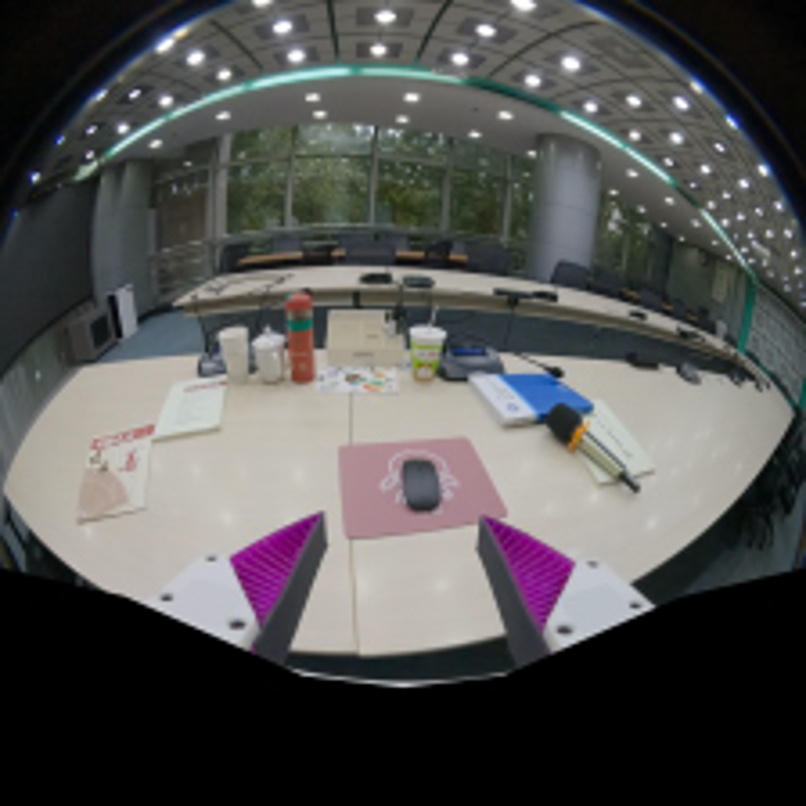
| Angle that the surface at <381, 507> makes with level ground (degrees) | 1 deg |
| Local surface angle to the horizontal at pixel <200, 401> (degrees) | 0 deg |
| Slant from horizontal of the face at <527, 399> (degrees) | 2 deg |
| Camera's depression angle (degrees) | 32 deg |
